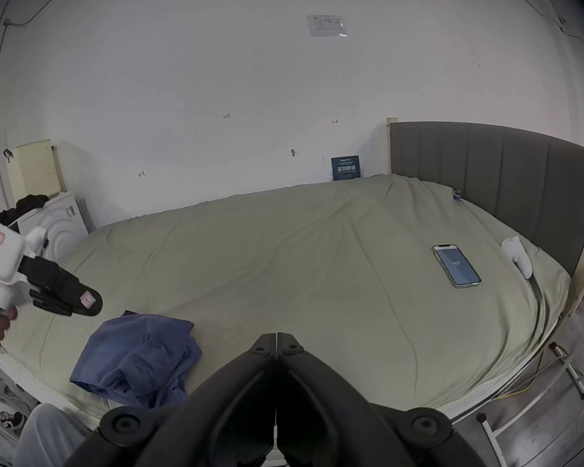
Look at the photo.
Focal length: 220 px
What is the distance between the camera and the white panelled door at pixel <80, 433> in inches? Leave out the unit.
Not found.
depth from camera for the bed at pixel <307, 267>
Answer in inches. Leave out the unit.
18.7
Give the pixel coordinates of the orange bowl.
Not visible.
